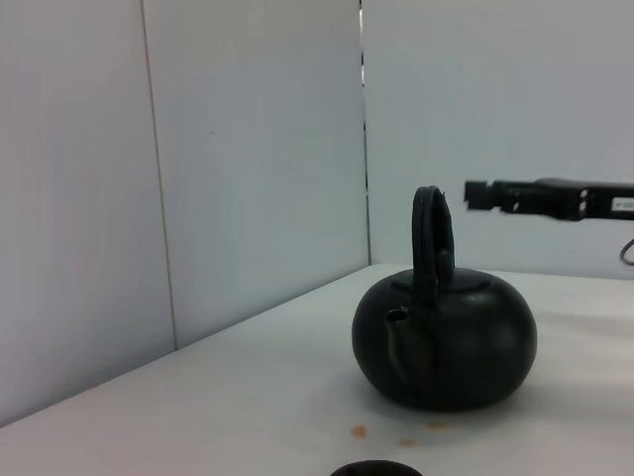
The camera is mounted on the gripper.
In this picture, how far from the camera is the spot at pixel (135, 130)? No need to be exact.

around 56 centimeters

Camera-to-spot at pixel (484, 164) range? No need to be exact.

around 82 centimeters

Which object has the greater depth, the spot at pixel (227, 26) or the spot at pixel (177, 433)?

the spot at pixel (227, 26)

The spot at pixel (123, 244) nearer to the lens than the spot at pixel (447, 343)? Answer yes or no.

no

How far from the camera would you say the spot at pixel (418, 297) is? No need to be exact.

around 41 centimeters

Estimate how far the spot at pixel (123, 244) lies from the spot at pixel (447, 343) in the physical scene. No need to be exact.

around 31 centimeters

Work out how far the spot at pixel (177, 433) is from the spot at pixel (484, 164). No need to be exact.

around 57 centimeters

